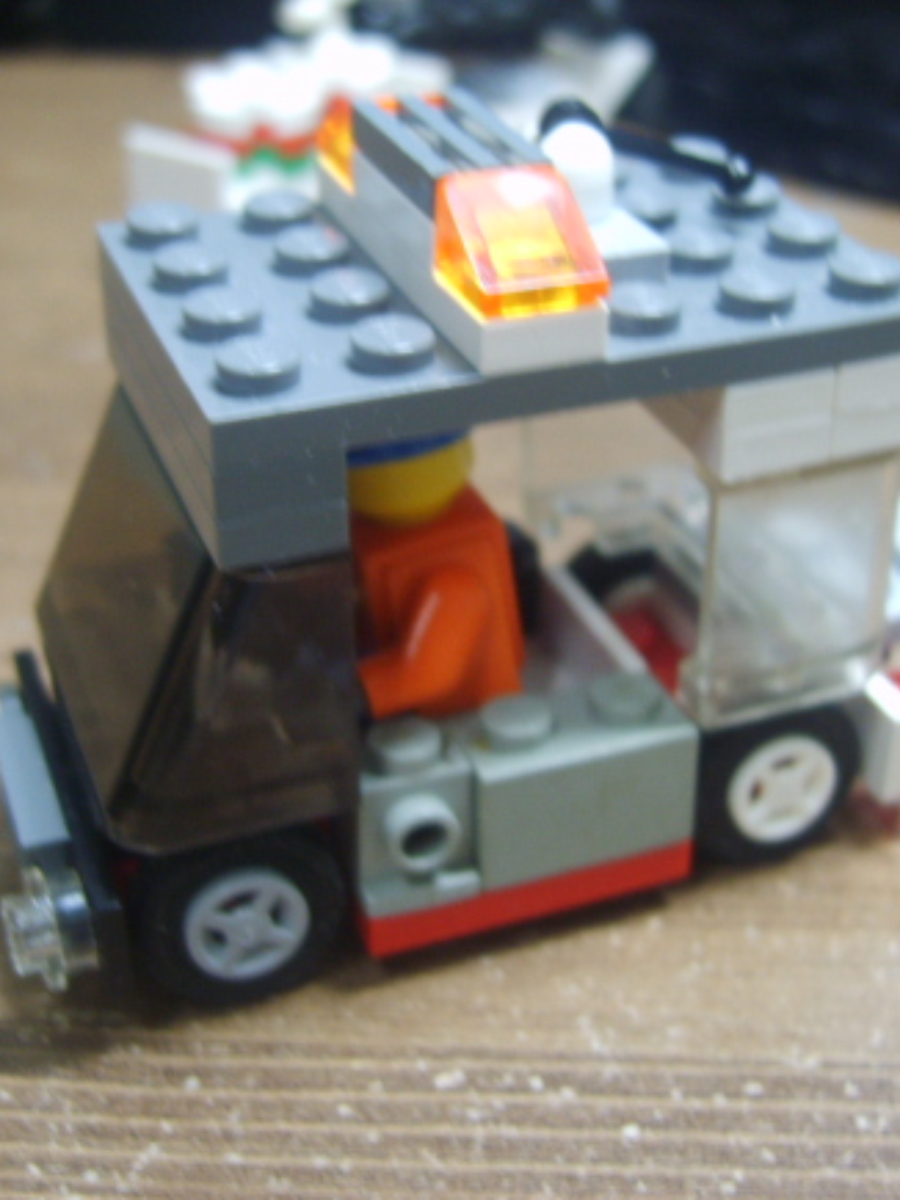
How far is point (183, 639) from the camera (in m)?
0.112
